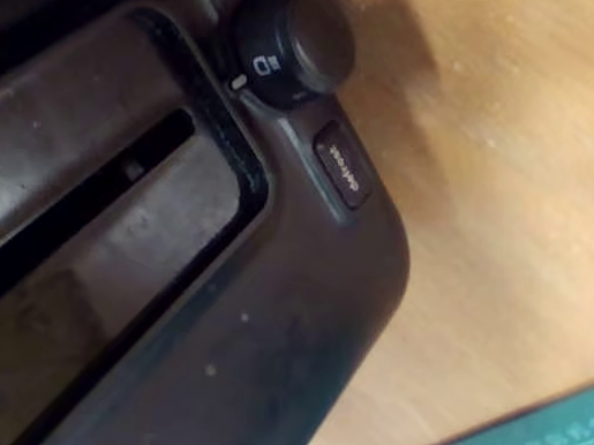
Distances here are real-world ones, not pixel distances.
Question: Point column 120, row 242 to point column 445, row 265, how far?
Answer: 0.168m

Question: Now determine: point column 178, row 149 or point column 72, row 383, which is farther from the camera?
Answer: point column 178, row 149

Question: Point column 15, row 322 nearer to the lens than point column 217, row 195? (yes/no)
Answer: yes

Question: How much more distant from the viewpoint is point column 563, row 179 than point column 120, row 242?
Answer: 0.074m

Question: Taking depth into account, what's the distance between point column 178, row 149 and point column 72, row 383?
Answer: 0.066m

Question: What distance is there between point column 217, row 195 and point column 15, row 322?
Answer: 0.066m

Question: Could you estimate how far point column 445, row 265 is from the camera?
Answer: 0.347m

